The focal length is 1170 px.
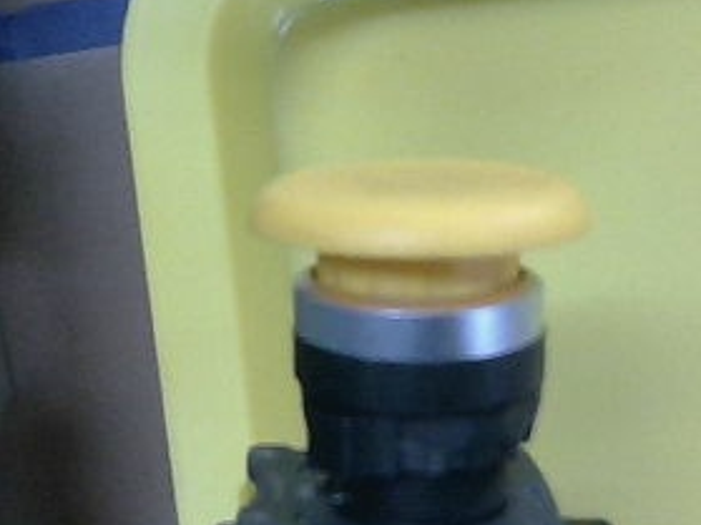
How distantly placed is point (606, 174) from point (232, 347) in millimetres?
79

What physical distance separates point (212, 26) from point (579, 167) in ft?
0.252

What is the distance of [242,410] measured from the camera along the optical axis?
198mm

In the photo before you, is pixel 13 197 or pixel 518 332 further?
pixel 13 197

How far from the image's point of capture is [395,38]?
0.707 ft

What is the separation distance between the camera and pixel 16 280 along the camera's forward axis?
0.223 m

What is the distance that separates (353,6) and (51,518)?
11.5 cm

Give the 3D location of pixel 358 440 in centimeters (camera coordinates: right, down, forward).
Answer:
(0.1, 2.1, 13.8)

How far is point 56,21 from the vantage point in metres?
0.214

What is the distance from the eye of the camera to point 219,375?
0.197 meters

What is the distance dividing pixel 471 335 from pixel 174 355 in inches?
2.98

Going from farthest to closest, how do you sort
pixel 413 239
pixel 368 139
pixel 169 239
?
1. pixel 368 139
2. pixel 169 239
3. pixel 413 239

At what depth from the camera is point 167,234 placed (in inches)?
7.58

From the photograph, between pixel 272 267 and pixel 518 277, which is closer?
pixel 518 277

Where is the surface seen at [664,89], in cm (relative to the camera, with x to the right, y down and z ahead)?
(5.9, -3.3, 21.9)

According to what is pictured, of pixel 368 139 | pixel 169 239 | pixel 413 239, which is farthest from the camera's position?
pixel 368 139

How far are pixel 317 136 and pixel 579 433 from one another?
0.077 m

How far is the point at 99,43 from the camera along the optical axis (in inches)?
8.47

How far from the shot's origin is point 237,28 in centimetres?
19.5

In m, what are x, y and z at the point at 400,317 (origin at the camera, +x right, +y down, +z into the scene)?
(0.006, 0.006, 0.133)

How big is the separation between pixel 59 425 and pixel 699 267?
127 millimetres

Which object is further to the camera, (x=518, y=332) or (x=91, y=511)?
(x=91, y=511)

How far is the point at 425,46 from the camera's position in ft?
0.708
